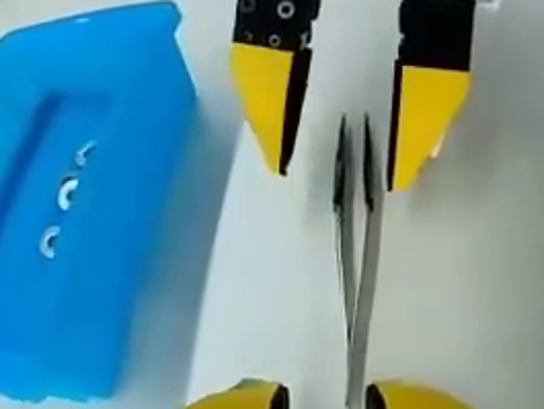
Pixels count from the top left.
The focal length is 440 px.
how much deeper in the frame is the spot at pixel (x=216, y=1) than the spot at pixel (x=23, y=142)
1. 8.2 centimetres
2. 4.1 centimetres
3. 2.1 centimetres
2. 4.1 centimetres
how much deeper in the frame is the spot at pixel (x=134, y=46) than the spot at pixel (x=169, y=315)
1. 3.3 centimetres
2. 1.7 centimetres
1. 3.3 centimetres
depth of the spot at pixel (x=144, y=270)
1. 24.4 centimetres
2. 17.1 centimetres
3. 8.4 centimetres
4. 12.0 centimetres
2. 17.1 centimetres
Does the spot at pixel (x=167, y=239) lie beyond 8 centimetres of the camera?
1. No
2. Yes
2. Yes
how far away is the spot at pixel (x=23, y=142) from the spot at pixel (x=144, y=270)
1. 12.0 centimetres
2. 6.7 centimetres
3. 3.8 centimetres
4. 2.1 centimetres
1. 12.0 centimetres
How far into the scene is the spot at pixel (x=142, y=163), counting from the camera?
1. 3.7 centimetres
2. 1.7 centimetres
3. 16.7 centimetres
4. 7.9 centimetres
3. 16.7 centimetres
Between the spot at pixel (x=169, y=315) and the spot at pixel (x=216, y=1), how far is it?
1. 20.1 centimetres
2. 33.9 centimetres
1. 20.1 centimetres
